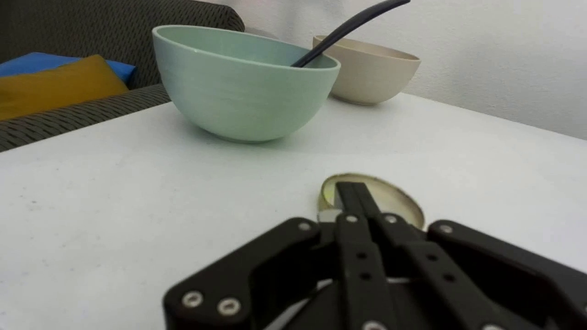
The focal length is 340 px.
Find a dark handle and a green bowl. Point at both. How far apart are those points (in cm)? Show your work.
Dark handle: at (341, 31), depth ≈ 30.0 cm
Green bowl: at (249, 97), depth ≈ 22.0 cm
Difference in the image plane ≈ 10.4 cm
Depth difference = 30.0 - 22.0 = 8.0 cm
Total distance = √(difference in the image plane² + depth difference²) = √(10.4² + 8.0²) = 13.1 cm
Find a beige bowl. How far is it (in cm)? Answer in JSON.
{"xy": [378, 69], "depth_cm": 40.7}
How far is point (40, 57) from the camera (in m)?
0.69
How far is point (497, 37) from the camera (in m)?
0.70
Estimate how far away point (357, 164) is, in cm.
28.4
